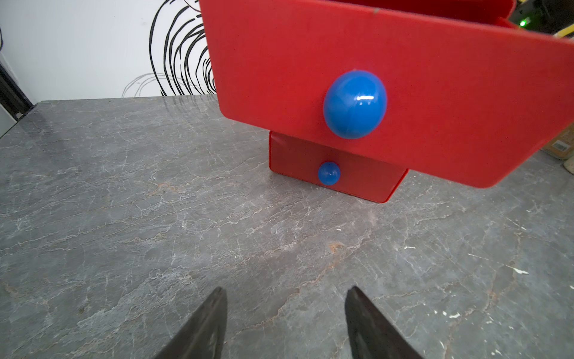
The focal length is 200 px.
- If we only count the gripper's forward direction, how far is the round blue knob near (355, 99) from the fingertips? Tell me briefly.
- Approx. 1.4 inches.
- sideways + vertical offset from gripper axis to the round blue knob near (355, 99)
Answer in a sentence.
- Shift 1.3 inches right and 3.1 inches up.
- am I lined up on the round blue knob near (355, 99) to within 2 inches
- Nope.
